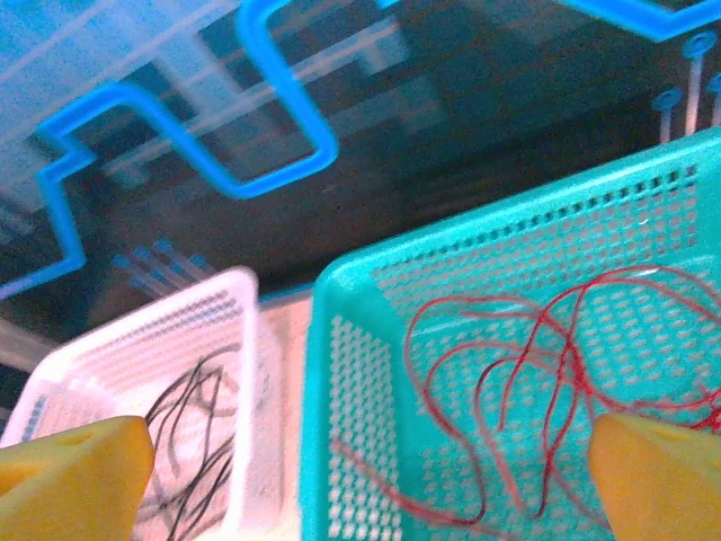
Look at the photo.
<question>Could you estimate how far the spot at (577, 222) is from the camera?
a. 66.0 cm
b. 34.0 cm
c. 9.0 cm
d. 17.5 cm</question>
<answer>b.</answer>
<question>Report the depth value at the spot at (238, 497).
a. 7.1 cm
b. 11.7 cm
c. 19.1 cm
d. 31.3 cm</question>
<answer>d.</answer>
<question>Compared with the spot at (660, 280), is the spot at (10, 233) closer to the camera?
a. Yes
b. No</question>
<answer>b.</answer>
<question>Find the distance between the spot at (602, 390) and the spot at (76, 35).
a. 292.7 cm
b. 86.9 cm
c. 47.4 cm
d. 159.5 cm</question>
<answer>c.</answer>
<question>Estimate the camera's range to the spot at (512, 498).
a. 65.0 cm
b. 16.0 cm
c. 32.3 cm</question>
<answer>c.</answer>
